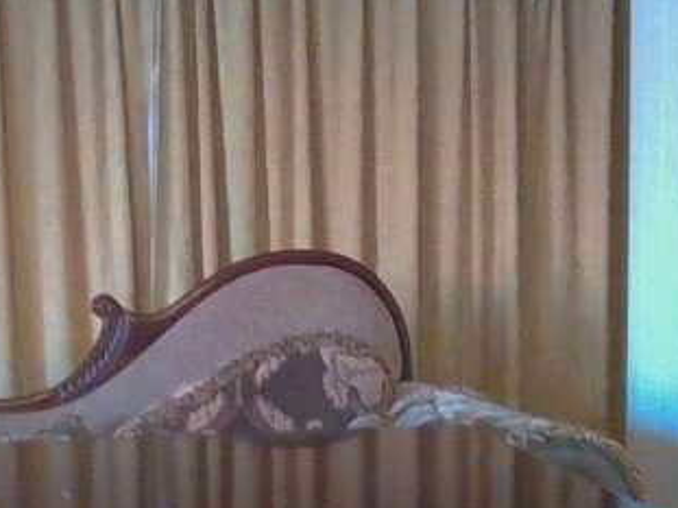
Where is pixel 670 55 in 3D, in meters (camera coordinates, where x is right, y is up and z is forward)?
(0.876, 0.519, 2.469)

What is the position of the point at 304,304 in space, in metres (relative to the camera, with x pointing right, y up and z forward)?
(-0.093, -0.133, 2.233)

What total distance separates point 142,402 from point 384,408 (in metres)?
0.610

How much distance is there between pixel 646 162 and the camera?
254.7cm

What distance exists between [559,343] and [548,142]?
27.14 inches

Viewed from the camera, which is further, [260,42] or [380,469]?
[260,42]

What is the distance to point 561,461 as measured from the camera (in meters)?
1.457

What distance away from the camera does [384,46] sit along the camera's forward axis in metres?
2.951

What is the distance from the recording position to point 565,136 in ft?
10.152

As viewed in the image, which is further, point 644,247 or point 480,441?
point 644,247

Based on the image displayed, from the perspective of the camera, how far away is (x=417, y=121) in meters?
2.957

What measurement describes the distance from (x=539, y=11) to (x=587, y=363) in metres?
1.208

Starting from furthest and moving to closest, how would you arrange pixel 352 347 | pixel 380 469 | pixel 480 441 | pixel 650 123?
1. pixel 650 123
2. pixel 352 347
3. pixel 480 441
4. pixel 380 469

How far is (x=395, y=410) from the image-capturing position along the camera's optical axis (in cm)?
198.5

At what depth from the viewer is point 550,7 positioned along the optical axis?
121.79 inches

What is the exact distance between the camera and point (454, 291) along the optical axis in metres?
2.985

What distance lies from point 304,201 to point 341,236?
6.70 inches

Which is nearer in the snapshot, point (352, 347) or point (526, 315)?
point (352, 347)

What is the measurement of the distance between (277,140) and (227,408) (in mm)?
1166

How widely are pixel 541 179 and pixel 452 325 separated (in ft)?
1.922

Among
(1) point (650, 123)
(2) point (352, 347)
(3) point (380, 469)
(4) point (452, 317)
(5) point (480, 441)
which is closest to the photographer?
(3) point (380, 469)

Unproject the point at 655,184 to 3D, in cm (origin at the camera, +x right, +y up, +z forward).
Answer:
(87.2, 18.5, 252.6)

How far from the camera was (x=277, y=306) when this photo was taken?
2.221m
